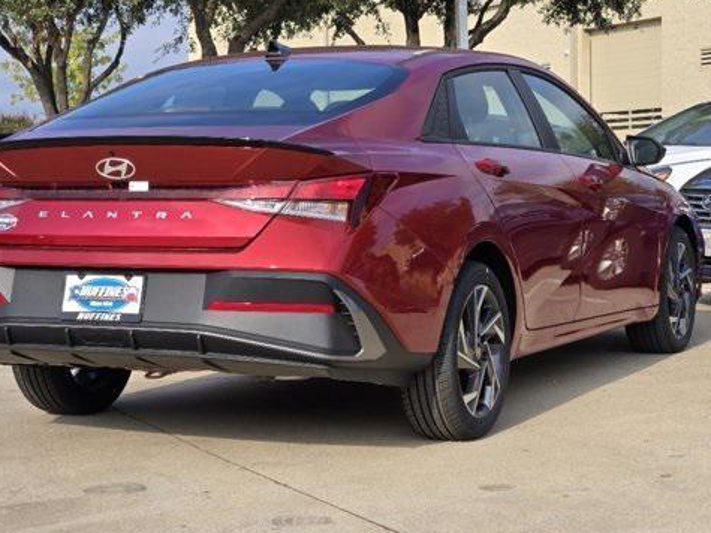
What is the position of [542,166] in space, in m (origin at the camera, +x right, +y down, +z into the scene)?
(0.85, -0.45, 6.94)

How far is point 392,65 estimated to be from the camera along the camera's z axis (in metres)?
6.37

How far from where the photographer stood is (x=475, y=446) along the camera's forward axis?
6.06 metres

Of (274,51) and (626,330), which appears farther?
(626,330)

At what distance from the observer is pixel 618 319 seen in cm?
772

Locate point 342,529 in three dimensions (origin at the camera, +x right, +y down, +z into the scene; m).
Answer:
(-0.04, 0.83, 4.80)

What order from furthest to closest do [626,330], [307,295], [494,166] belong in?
[626,330], [494,166], [307,295]

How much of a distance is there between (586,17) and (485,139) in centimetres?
3101

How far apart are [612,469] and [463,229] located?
1.09 m

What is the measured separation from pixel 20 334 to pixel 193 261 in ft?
2.57

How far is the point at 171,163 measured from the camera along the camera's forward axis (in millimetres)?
5503

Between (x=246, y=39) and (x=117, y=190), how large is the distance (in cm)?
2339

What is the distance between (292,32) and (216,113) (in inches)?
1074

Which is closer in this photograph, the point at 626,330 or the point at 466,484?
the point at 466,484

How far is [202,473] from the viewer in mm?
5616

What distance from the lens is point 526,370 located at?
8.03m

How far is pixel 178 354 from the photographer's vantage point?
552 cm

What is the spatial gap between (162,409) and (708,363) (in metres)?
3.00

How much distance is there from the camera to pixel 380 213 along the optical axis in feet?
18.2

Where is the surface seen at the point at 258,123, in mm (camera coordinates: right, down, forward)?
(-370, -544, 5780)

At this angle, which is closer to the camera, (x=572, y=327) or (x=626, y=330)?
(x=572, y=327)

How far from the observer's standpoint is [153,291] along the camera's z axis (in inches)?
219

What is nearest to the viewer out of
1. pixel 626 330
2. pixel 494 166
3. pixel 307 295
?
pixel 307 295
